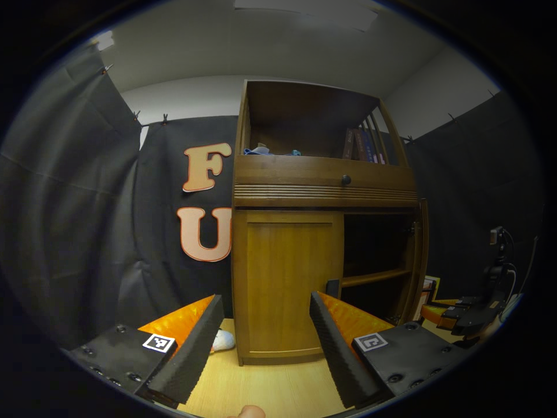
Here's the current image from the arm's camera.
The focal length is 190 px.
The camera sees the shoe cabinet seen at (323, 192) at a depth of 46.0 centimetres.
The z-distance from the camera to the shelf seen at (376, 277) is 47.1 centimetres.
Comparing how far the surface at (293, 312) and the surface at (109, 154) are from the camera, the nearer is the surface at (293, 312).
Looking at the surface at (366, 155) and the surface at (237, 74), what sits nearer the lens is the surface at (366, 155).
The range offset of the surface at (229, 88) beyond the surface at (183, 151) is 88.5 centimetres.
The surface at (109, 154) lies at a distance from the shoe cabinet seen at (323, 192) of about 96.4 centimetres.
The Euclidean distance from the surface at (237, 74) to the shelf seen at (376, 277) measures 281.9 centimetres.
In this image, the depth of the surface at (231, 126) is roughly 103.0 centimetres.
